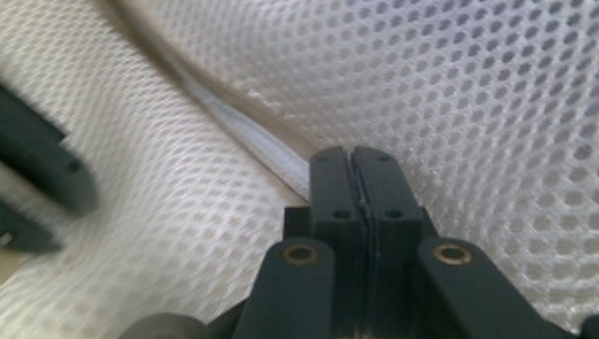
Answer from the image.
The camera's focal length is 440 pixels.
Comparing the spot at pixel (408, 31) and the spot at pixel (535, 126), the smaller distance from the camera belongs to the spot at pixel (535, 126).
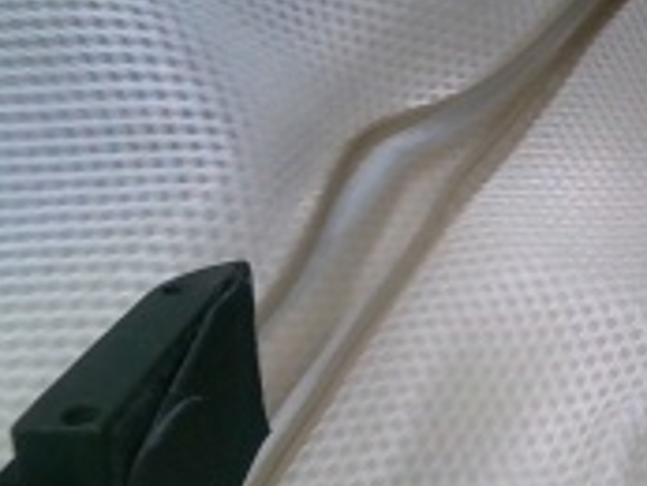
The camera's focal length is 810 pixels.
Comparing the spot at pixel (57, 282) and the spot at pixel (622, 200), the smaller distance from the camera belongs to the spot at pixel (57, 282).
